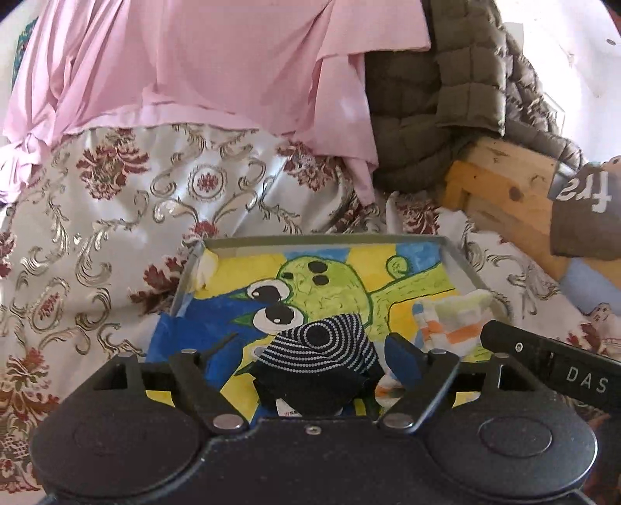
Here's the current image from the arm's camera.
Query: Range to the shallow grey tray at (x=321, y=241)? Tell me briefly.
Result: Roughly 39.5 centimeters from the viewpoint.
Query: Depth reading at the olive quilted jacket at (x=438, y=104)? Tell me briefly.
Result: Roughly 46.0 centimeters from the viewpoint.
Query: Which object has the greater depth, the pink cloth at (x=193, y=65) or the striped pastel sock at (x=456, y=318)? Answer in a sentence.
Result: The pink cloth is the more distant one.
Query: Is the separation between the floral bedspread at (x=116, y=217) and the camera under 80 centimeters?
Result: Yes
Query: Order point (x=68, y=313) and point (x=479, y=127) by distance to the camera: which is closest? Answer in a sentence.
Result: That would be point (x=68, y=313).
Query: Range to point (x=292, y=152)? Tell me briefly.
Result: Estimated at 48.3 centimeters.
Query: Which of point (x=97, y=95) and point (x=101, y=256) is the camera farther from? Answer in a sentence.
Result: Point (x=97, y=95) is the more distant one.
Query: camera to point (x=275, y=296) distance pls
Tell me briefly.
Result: Approximately 33.8 centimeters.
